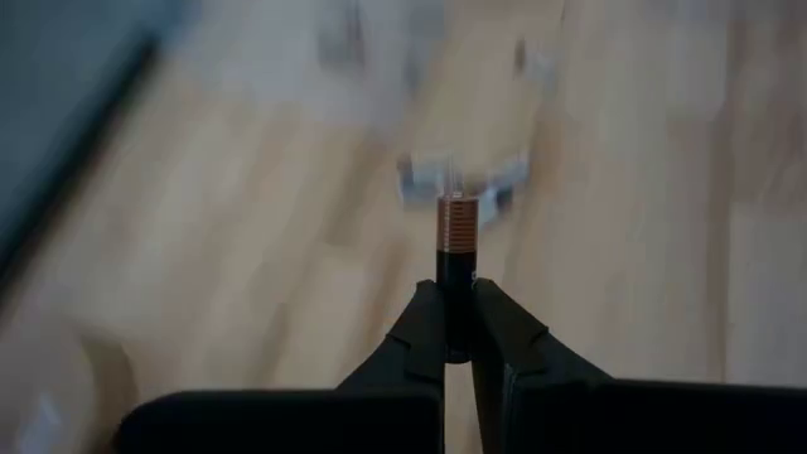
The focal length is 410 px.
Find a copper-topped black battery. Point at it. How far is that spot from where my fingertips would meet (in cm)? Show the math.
Where the fingertips would meet: at (444, 301), depth ≈ 11.0 cm
Copper-topped black battery: at (458, 207), depth ≈ 10.0 cm
Ahead = object depth − fingertip depth = 10.0 − 11.0 = -1.0 cm
Right of the fingertips ≈ 0.3 cm
Down from the fingertips ≈ -2.5 cm
Straight-line distance = √(ahead² + right² + down²) = √((-1.0)² + 0.3² + (-2.5)²) = 2.7 cm
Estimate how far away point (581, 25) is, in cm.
36.2
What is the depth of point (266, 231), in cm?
32.5
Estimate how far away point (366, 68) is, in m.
0.376
